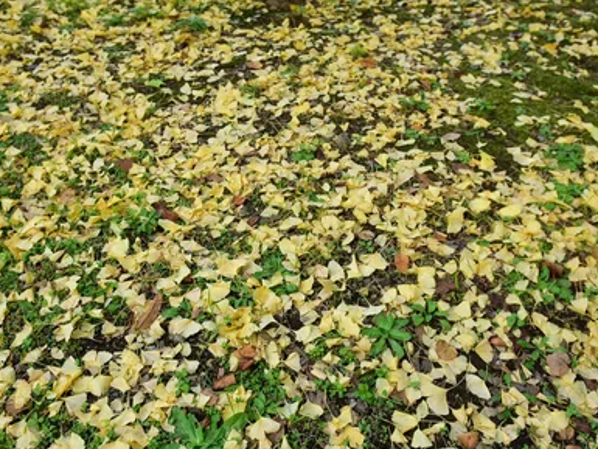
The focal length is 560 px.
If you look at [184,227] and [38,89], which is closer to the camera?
[184,227]

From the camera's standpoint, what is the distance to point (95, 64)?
4041mm

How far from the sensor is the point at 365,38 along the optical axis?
4.43m

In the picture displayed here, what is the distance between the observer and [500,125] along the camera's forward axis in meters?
3.52

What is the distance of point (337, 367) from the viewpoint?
7.66 ft

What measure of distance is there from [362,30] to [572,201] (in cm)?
234

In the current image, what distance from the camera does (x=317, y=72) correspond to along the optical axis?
4002mm

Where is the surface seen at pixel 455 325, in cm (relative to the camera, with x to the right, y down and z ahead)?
(68, 44, 248)

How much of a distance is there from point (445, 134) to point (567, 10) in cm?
236

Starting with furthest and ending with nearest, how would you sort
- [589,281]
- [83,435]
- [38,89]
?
[38,89] > [589,281] > [83,435]

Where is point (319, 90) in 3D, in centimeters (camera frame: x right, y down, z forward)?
(14, -92, 380)

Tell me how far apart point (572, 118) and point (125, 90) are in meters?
2.97

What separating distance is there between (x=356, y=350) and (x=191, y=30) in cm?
317

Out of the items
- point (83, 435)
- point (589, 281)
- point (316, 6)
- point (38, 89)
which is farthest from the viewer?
point (316, 6)

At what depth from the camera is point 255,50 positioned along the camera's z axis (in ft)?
13.9

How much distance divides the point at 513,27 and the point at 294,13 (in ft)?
6.00

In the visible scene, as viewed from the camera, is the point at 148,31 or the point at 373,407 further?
the point at 148,31

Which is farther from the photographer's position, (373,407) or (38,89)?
(38,89)

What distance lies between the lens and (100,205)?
9.68ft

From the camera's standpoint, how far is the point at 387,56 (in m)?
4.20

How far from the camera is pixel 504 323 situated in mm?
2468

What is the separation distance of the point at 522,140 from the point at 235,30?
243 cm

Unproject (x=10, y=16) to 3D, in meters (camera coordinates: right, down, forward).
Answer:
(-2.44, -1.76, 4.57)
